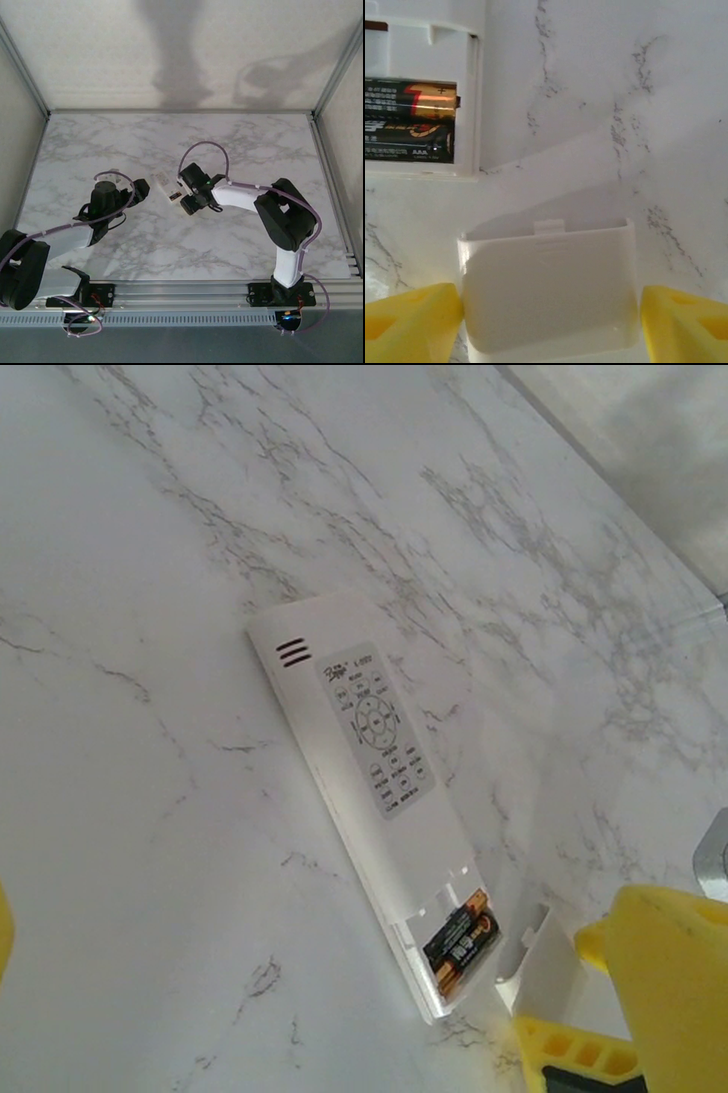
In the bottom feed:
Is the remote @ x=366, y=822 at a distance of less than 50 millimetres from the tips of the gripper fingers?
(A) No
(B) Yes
A
